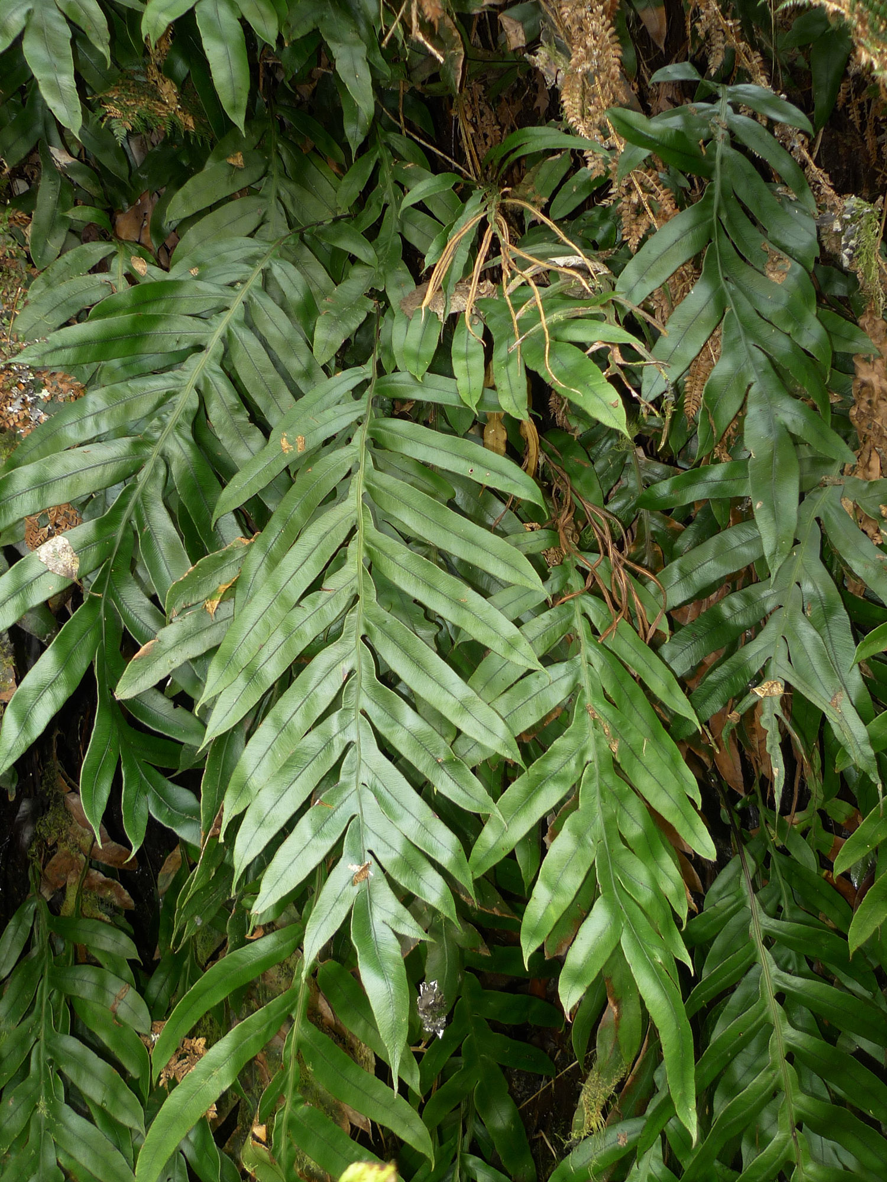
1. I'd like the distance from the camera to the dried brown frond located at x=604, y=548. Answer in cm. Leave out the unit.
59.9
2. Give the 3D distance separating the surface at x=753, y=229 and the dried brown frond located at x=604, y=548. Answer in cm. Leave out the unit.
17.3
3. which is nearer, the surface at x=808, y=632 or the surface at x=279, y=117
surface at x=808, y=632
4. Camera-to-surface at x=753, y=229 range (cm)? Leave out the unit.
55.1
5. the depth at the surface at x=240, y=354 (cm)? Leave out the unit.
55.5
